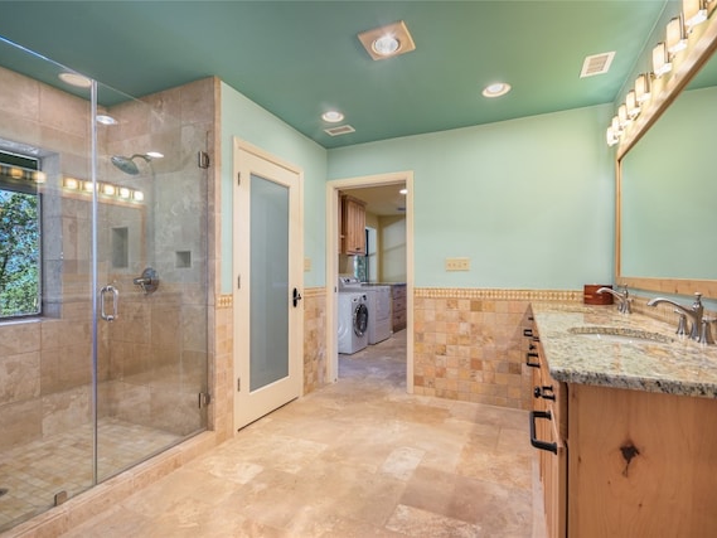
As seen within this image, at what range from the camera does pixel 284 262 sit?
3.01 meters

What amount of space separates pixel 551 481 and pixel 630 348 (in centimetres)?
50

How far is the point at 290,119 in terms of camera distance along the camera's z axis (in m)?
2.91

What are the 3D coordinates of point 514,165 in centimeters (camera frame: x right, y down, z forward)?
(128, -85, 295)

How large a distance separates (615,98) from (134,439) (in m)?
4.02

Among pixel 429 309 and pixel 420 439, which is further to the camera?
pixel 429 309

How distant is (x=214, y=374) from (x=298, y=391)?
0.99 metres

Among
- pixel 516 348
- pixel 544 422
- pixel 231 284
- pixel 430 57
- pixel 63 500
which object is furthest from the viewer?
pixel 516 348

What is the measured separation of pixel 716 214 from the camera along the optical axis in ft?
4.30

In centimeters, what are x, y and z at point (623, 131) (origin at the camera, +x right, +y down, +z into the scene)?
(168, -87, 230)

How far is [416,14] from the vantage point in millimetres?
1706

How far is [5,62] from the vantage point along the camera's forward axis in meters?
2.06

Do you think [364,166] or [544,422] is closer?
[544,422]

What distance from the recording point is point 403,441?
7.74ft

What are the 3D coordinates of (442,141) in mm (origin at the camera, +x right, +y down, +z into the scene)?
(745, -1125, 3183)

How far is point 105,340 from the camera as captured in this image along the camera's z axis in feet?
8.21

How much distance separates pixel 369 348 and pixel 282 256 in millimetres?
2626

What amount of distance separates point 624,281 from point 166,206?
3126 mm

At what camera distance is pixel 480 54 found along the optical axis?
203 cm

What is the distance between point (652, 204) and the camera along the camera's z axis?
1.93 metres

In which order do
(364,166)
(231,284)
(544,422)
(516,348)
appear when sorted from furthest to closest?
(364,166)
(516,348)
(231,284)
(544,422)

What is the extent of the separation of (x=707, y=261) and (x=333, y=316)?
9.08 feet

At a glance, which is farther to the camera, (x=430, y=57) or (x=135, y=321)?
(x=135, y=321)
